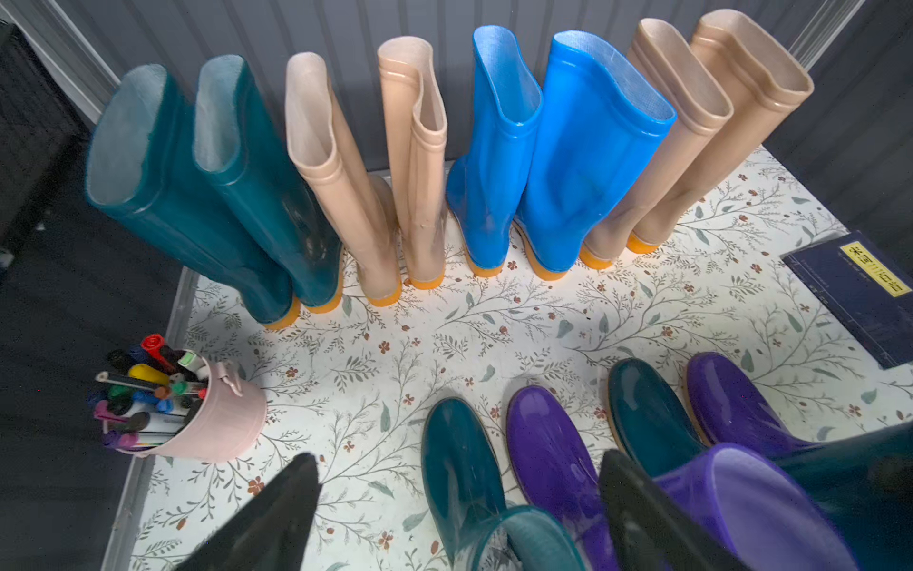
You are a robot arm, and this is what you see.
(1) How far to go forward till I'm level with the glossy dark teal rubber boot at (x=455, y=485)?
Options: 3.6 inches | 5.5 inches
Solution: 5.5 inches
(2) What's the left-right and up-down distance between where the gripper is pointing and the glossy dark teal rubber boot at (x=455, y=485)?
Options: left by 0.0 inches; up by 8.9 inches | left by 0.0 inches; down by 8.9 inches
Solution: left by 0.0 inches; down by 8.9 inches
